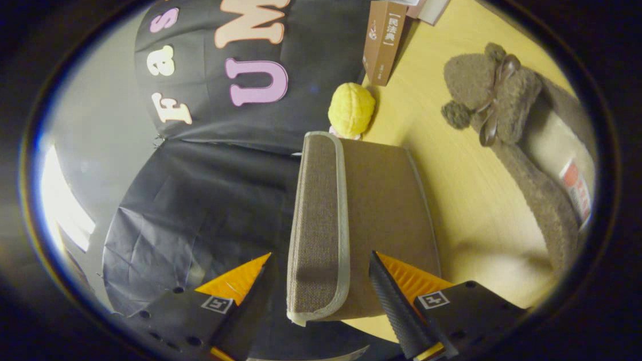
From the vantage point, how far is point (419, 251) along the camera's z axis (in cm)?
17.6

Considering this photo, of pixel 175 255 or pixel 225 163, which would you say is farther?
pixel 225 163

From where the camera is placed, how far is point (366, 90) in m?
0.431

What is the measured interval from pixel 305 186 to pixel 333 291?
0.123 meters

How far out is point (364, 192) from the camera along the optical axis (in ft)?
0.695

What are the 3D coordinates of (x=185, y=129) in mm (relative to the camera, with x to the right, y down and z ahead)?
(-1009, -432, 1083)

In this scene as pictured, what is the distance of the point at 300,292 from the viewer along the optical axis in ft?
0.426

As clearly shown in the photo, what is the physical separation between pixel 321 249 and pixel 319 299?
52mm

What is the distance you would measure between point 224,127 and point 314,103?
2.029ft

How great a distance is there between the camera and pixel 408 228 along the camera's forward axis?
7.57 inches

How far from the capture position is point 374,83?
37.1 centimetres

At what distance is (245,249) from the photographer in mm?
713

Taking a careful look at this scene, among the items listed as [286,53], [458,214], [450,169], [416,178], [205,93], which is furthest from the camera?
[205,93]

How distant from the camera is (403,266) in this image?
0.361 ft

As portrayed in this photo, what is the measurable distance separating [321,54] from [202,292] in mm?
865

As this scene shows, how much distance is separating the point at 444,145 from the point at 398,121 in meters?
0.149

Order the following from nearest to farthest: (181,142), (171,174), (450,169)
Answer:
(450,169) → (171,174) → (181,142)

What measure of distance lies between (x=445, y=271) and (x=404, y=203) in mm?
115

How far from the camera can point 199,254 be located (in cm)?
65.6

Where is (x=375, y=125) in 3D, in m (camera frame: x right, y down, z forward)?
(0.134, -0.155, 0.435)

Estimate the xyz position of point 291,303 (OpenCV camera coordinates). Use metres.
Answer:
(-0.025, 0.117, 0.124)
